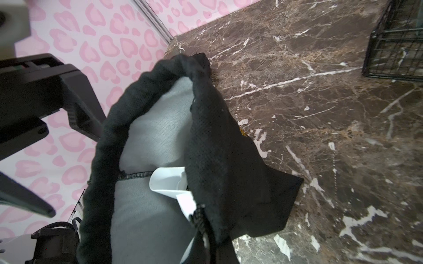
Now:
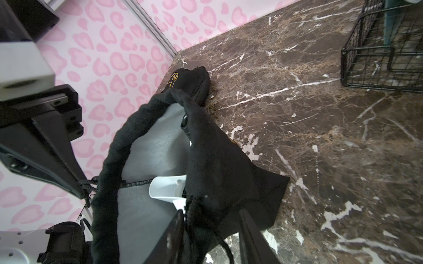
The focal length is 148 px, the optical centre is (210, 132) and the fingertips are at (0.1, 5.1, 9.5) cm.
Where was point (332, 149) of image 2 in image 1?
[352, 147]
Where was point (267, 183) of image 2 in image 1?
[279, 183]
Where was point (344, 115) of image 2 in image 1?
[365, 109]
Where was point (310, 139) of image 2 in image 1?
[326, 135]
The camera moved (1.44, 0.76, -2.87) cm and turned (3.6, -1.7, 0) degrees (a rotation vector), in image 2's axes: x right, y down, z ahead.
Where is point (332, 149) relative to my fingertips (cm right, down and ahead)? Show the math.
In image 1: (352, 147)
Lens distortion: small
Corrected for the turn = (352, 147) rotated by (-3.6, 1.7, 0) degrees = (362, 157)
Parallax in x = 362 - 332 = 30 px
Pixels from centre = 362 - 210 = 152 px
Depth = (focal length × move right - pixels from centre × move ahead) / parallax = (148 × 1.44 - 152 × (-2.87)) / 30 = (213.12 - (-436.24)) / 30 = 649.36 / 30 = 21.6 cm
Right of the camera ≈ 17.9 cm
Down from the camera ≈ 2.3 cm
From the fingertips = (right, down, depth) - fingertips = (17.9, 2.3, 21.6) - (0.1, 5.1, 9.5) = (17.8, -2.8, 12.1) cm
Between the fingers? no
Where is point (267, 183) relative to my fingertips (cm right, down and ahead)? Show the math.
In image 1: (279, 183)
Lens distortion: small
Corrected for the turn = (279, 183) rotated by (-3.6, 1.7, 0) degrees = (286, 194)
Parallax in x = 286 - 267 = 19 px
Pixels from centre = 286 - 210 = 76 px
Depth = (focal length × move right - pixels from centre × move ahead) / parallax = (148 × 1.44 - 76 × (-2.87)) / 19 = (213.12 - (-218.12)) / 19 = 431.24 / 19 = 22.7 cm
Right of the camera ≈ 8.8 cm
Down from the camera ≈ 7.3 cm
From the fingertips = (right, down, depth) - fingertips = (8.8, 7.3, 22.7) - (0.1, 5.1, 9.5) = (8.7, 2.2, 13.2) cm
Between the fingers? no
